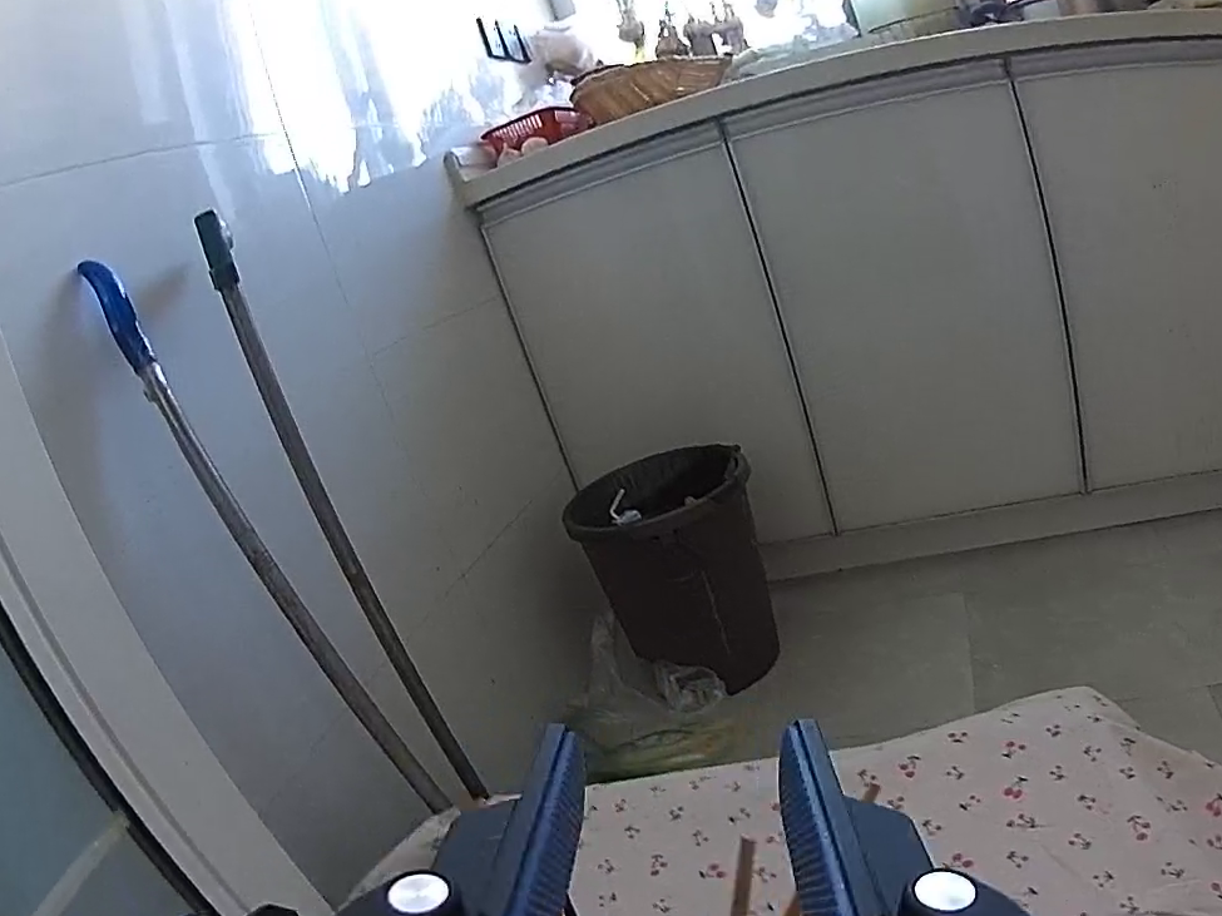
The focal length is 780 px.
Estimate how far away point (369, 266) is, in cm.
84.8
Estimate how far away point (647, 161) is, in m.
0.983
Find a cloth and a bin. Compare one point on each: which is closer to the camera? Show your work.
Cloth: at (1107, 827), depth ≈ 38.2 cm
Bin: at (682, 579), depth ≈ 97.4 cm
Depths: 38.2 < 97.4
Answer: cloth
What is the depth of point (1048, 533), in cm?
112.9
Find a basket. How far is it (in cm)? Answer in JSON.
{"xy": [612, 93], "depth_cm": 103.1}
